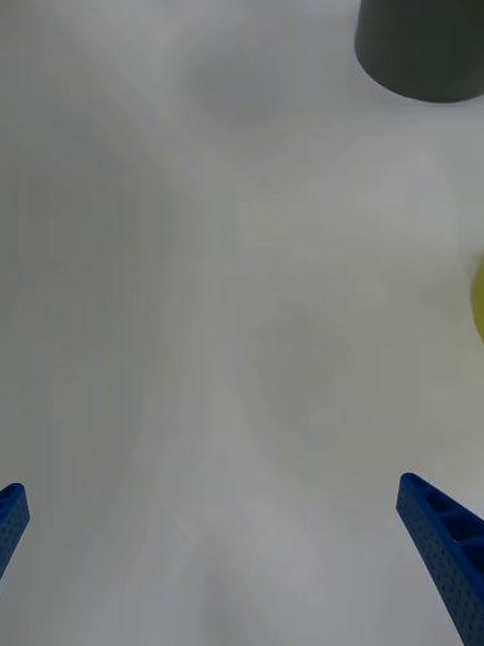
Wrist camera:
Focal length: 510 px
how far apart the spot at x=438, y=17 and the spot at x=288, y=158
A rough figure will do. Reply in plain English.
About 172 millimetres, straight-line.
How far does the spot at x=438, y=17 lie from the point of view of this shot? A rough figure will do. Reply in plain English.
It's roughly 460 millimetres from the lens.
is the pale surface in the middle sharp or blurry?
blurry
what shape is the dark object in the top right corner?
roughly cylindrical
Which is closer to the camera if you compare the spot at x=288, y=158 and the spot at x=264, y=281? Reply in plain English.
The spot at x=264, y=281.
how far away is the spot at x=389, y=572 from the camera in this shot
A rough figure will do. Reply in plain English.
333 millimetres or so.
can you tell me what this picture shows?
a plain greyish-white surface with two blue gripper fingers at the lower edges, a dark rounded object at the top right and a bit of something yellow-green at the right edge.
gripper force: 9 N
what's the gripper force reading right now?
9 N
